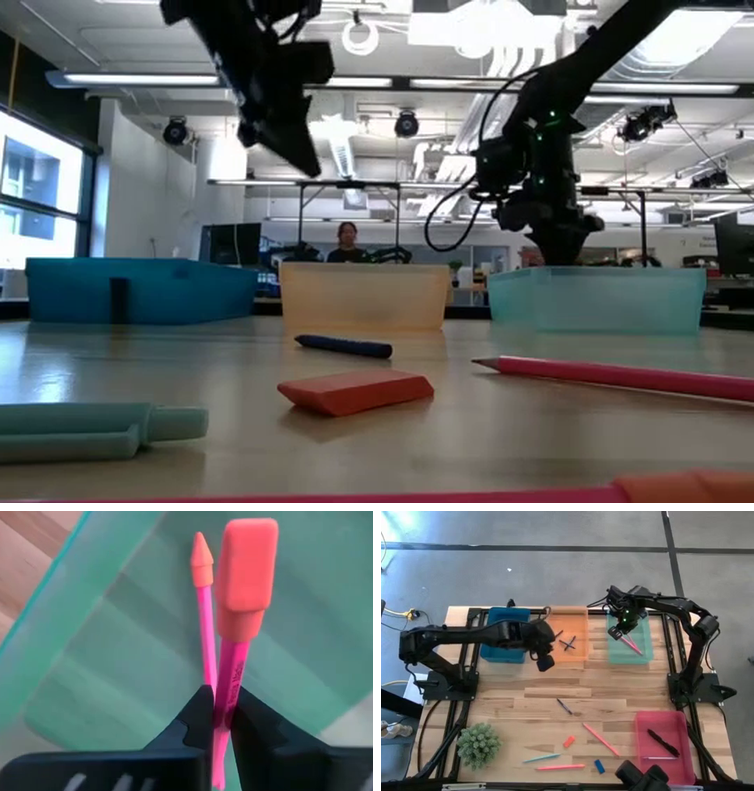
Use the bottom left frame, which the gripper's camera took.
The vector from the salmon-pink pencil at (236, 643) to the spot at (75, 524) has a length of 11.1 centimeters.
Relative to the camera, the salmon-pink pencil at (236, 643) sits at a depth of 7.4 centimeters.
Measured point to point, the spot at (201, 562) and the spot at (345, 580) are 8.2 centimeters apart.
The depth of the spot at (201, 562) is 13.0 centimeters.
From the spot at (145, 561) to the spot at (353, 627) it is 12.5 centimeters.
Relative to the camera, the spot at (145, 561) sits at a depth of 14.0 centimeters.
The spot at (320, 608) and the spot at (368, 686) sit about 6.7 centimeters from each other.
